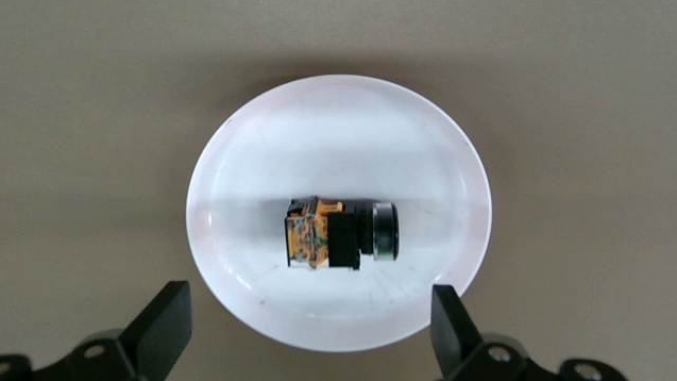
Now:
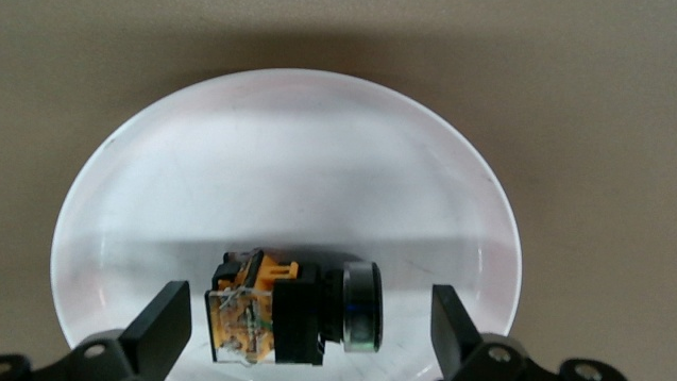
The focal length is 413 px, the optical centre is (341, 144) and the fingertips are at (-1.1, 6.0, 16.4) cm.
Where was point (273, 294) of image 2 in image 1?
[328, 219]
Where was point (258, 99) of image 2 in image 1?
[317, 95]
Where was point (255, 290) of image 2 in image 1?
[316, 216]
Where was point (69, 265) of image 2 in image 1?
[195, 204]
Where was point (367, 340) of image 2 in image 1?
[388, 251]
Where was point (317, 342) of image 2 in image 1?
[356, 252]
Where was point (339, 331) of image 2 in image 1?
[370, 246]
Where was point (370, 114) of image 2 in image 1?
[390, 104]
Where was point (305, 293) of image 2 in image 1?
[348, 220]
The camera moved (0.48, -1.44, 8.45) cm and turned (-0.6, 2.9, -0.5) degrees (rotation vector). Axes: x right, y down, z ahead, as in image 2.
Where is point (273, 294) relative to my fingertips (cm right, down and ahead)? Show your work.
In image 1: (328, 219)
Lens distortion: small
Without the rotation = (328, 219) rotated by (0.6, -2.9, 0.5) degrees = (306, 215)
Disparity in y = 215 - 294 = -79 px
Pixels from centre = 215 - 144 = 71 px
Depth = (focal length * move down - pixels from centre * move ahead) / disparity = (413 * (-1.44) - 71 * 8.45) / (-79) = (-594.72 - 599.95) / (-79) = -1194.67 / (-79) = 15.1 cm
Right of the camera = (x - centre x) * depth / focal length = (273 - 341) * 15.1 / 413 = -2.5 cm
Down from the camera = (y - centre y) * depth / focal length = (294 - 144) * 15.1 / 413 = 5.5 cm
Offset = (right, down, depth) - fingertips = (-2.5, 5.5, 15.1) - (-1.1, 6.0, 16.4) = (-1.4, -0.5, -1.3) cm
Between the fingers? yes
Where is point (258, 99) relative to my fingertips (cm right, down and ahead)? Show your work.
In image 1: (317, 95)
Lens distortion: small
Without the rotation = (317, 95) rotated by (0.6, -2.9, 0.5) degrees = (296, 90)
Disparity in x = 296 - 258 = 38 px
Pixels from centre = 296 - 341 = -45 px
Depth = (focal length * move right - pixels from centre * move ahead) / disparity = (413 * 0.48 - (-45) * 8.45) / 38 = (198.24 - (-380.25)) / 38 = 578.49 / 38 = 15.2 cm
Right of the camera = (x - centre x) * depth / focal length = (258 - 341) * 15.2 / 413 = -3.1 cm
Down from the camera = (y - centre y) * depth / focal length = (99 - 144) * 15.2 / 413 = -1.7 cm
Offset = (right, down, depth) - fingertips = (-3.1, -1.7, 15.2) - (-1.1, 6.0, 16.4) = (-2.0, -7.7, -1.2) cm
Between the fingers? no
